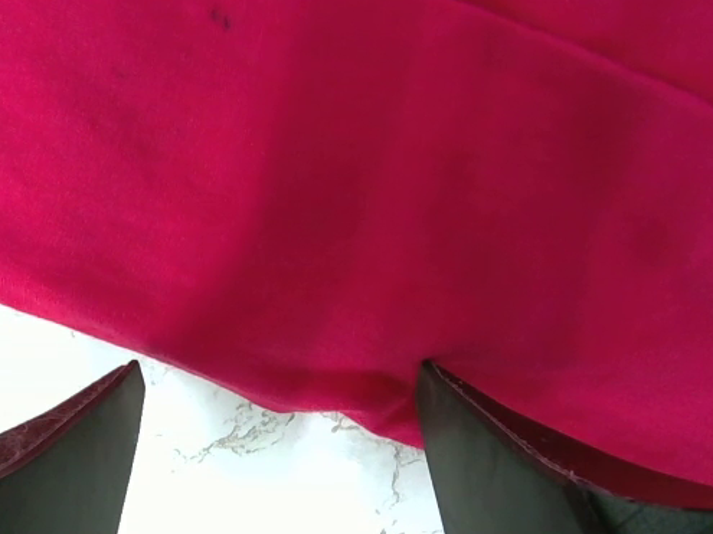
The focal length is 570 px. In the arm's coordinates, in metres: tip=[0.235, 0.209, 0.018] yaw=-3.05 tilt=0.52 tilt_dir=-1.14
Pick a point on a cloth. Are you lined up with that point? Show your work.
Cloth: pixel (296, 177)
Going straight down, the gripper lands at: (280, 375)
Gap right in the image ≈ 0.004 m
Gap up in the image ≈ 0.053 m
Image right, in the arm's axes = (cos(yaw), sin(yaw)) = (cos(-3.05), sin(-3.05)) = (-0.996, -0.091)
Image up, in the arm's axes = (-sin(yaw), cos(yaw)) = (0.091, -0.996)
Move = gap right × image right + gap up × image up = 0.004 × (-0.996, -0.091) + 0.053 × (0.091, -0.996) = (0.001, -0.053) m
Goal = tip + move = (0.235, 0.209) + (0.001, -0.053) = (0.236, 0.156) m
Distance to move = √(0.001² + (-0.053)²) = 0.053 m
Lined up (within 0.02 m)? 0.053 ≥ 0.02, so no
